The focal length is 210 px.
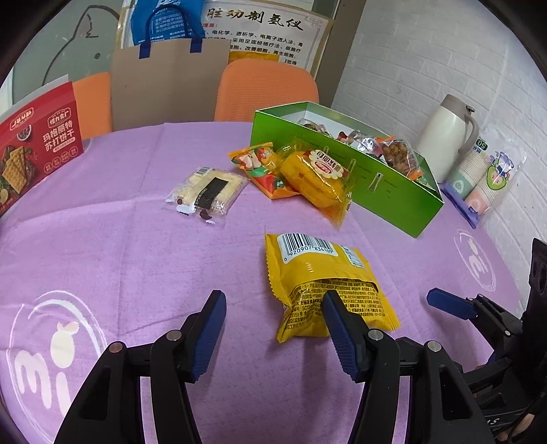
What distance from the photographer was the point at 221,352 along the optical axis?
12.1cm

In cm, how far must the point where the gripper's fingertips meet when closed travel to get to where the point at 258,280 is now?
3.6

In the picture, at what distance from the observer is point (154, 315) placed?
0.125 m

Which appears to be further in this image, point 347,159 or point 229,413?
point 347,159

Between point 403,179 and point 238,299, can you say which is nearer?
point 238,299

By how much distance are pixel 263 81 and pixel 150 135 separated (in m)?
0.445

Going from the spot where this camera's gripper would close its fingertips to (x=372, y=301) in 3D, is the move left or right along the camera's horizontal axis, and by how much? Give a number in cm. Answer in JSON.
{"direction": "right", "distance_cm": 7.1}

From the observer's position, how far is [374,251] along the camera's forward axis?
0.701ft

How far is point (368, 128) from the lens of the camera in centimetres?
35.7

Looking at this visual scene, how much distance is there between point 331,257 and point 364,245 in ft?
0.313

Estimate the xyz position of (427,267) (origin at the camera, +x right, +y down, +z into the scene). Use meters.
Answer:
(0.195, 0.035, 0.216)

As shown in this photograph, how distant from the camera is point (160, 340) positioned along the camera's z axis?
68mm

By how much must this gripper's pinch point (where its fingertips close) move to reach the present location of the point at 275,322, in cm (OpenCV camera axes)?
(0.1, 2.4, 1.3)

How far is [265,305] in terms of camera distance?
0.151 metres

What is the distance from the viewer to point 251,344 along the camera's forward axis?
0.426 ft

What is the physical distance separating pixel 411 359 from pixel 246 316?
0.111m

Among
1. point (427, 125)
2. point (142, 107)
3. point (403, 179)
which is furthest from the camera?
point (142, 107)

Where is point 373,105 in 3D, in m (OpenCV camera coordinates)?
(0.420, -0.574, 0.687)

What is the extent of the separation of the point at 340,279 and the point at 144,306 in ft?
0.462

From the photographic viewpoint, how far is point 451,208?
370 millimetres

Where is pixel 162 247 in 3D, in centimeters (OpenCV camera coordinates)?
(-9.6, 0.6, 16.3)

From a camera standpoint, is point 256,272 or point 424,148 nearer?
point 256,272

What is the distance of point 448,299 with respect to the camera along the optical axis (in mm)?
147

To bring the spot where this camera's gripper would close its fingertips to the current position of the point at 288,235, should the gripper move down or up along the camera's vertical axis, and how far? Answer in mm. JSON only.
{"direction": "up", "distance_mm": 38}

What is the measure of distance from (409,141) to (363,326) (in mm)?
766

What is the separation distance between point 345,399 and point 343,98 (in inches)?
45.45

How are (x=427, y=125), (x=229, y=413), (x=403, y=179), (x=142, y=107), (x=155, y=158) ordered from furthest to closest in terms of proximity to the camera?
1. (x=142, y=107)
2. (x=427, y=125)
3. (x=155, y=158)
4. (x=403, y=179)
5. (x=229, y=413)
